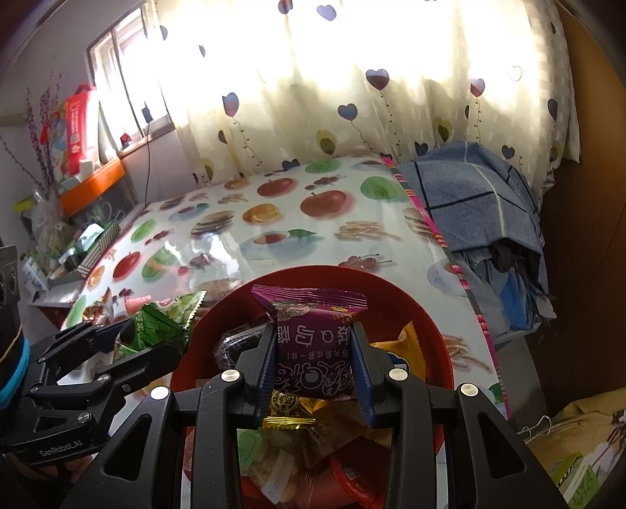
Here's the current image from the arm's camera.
Tell me the distance from the camera to the purple snack packet near (313, 345).
a) 43.4 cm b) 21.7 cm c) 86.5 cm d) 10.9 cm
Answer: d
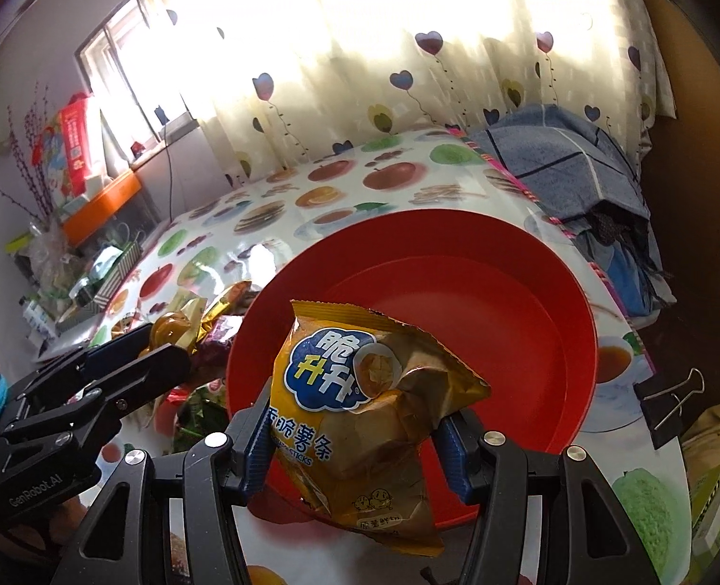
Tell me the distance from the camera to point (523, 178).
a) 24.1 cm b) 12.4 cm c) 6.4 cm d) 46.8 cm
Answer: d
